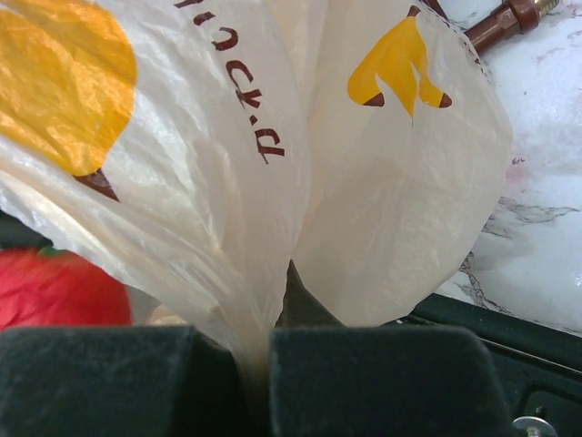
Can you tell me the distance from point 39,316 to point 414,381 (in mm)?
130

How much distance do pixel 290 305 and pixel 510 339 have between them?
0.23m

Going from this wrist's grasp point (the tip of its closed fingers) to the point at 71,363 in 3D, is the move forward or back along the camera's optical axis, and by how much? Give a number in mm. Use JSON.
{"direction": "back", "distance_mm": 117}

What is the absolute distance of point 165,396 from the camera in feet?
0.10

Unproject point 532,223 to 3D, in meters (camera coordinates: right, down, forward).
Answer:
(0.162, 0.002, 0.239)

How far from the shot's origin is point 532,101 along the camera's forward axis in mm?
231

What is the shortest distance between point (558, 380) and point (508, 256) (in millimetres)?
90

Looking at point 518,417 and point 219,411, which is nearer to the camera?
point 219,411

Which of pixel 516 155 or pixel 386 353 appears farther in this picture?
pixel 516 155

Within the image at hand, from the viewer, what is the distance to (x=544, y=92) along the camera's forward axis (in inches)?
8.97

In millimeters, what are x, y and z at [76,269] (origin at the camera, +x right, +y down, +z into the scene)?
(-80, 18, 131)

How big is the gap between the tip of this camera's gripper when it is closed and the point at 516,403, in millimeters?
228

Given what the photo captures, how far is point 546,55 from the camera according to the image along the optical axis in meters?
0.23

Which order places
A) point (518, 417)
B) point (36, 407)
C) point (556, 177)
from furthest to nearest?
1. point (518, 417)
2. point (556, 177)
3. point (36, 407)

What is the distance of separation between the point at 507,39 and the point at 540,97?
0.04 metres

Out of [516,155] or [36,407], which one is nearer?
[36,407]

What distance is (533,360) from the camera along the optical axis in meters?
0.25

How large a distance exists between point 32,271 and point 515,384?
0.30m

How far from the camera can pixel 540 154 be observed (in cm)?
23.3

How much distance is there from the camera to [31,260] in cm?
12.7

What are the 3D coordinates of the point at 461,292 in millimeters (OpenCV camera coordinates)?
(126, 54, 265)

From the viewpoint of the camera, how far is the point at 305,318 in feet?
0.28

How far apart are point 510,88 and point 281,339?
0.880 ft

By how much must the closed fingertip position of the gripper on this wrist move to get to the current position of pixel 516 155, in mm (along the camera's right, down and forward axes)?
(157, -64, 90)

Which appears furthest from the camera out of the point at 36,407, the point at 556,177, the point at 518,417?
the point at 518,417

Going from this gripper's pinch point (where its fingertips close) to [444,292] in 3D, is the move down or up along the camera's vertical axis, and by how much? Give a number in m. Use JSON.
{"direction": "down", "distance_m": 0.035}

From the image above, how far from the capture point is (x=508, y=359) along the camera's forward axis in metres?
0.26
